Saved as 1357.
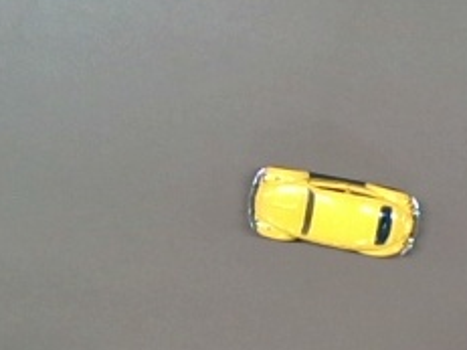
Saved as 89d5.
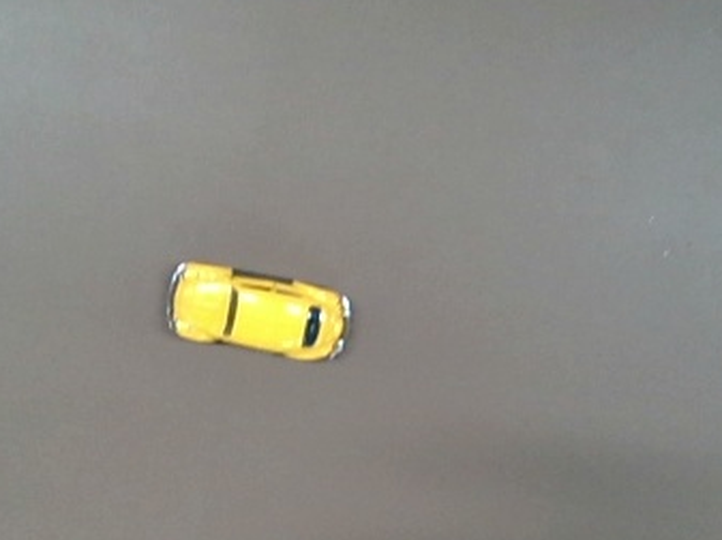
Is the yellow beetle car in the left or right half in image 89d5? Left.
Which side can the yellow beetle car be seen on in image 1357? Right.
